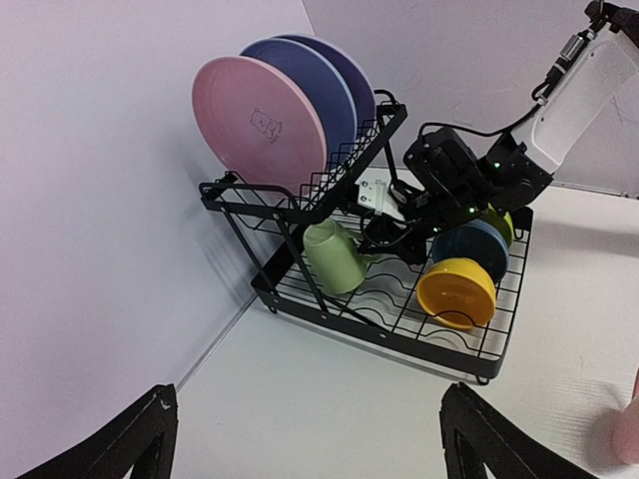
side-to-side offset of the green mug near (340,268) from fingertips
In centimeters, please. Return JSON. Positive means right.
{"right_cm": 4.5}
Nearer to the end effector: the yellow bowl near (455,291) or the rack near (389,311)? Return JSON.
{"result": "yellow bowl"}
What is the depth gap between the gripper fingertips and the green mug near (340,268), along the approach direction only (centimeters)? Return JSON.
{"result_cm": 37.6}
